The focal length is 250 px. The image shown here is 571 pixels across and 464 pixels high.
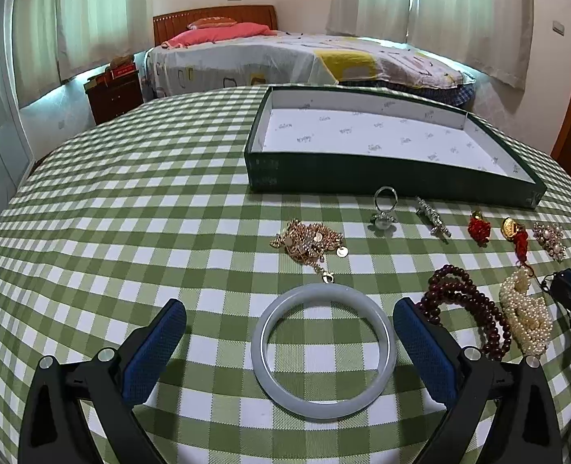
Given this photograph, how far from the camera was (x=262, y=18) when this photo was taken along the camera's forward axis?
1965 mm

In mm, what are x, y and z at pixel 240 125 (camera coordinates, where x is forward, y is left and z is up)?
(291, 56, 133)

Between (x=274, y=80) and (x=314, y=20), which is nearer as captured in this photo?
(x=274, y=80)

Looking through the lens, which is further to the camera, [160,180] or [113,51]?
[113,51]

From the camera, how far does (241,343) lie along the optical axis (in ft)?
0.370

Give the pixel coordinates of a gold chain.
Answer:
(310, 241)

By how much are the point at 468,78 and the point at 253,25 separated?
1.779 meters

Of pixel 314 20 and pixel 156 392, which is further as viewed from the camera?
pixel 314 20

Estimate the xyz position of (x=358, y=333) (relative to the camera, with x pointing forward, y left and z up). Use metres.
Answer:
(0.116, -0.036, -0.051)

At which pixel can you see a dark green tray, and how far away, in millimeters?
[391, 178], 176 millimeters

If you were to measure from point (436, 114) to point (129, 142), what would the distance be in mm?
464

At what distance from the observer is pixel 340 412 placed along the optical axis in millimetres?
83

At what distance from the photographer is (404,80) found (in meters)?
0.682

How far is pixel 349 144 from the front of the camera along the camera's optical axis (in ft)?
0.820

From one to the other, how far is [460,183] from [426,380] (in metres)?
0.171

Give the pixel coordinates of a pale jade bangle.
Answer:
(323, 351)

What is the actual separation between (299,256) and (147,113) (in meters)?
0.417

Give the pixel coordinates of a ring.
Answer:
(383,213)

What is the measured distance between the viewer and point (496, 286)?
12.6 cm

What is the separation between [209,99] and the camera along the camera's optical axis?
379 millimetres

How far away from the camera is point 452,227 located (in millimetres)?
167
